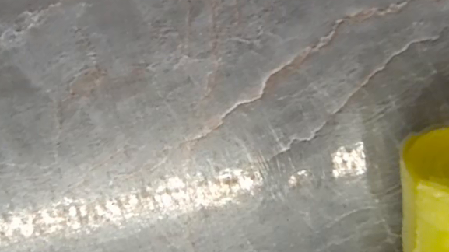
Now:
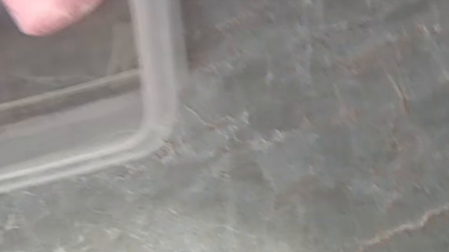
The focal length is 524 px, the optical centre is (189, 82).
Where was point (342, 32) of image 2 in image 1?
out of view
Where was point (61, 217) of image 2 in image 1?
out of view
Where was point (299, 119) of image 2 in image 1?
out of view
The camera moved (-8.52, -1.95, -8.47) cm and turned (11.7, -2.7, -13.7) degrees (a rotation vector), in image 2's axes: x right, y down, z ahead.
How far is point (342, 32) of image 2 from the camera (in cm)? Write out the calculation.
Match in image 1: out of view, so can't triangulate
Depth: about 24.8 cm
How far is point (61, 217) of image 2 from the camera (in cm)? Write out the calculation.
Match in image 1: out of view, so can't triangulate
Depth: about 28.5 cm
